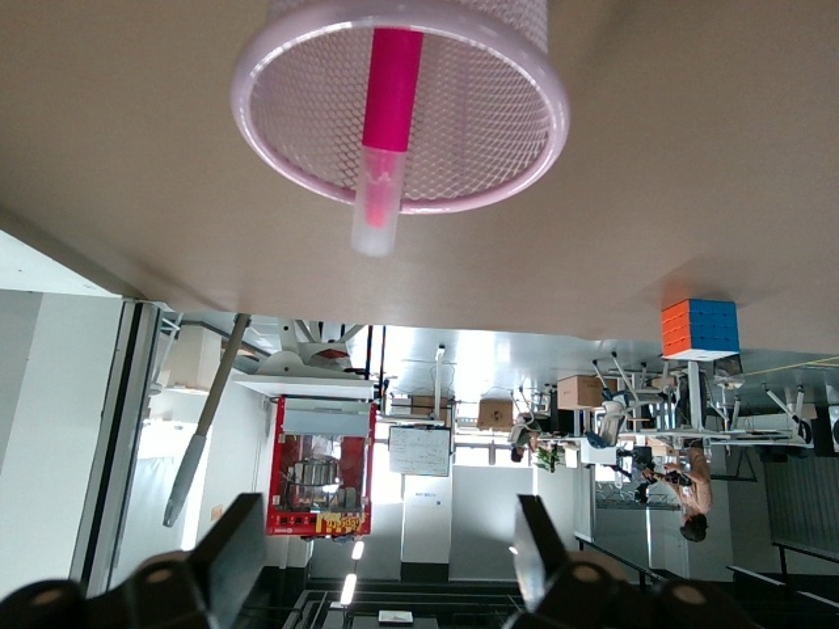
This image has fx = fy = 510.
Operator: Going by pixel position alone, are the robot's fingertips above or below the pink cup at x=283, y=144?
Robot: below
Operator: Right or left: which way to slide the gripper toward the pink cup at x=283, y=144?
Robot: left
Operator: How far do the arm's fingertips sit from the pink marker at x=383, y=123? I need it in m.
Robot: 0.121
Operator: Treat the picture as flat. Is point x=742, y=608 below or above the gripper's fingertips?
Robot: below
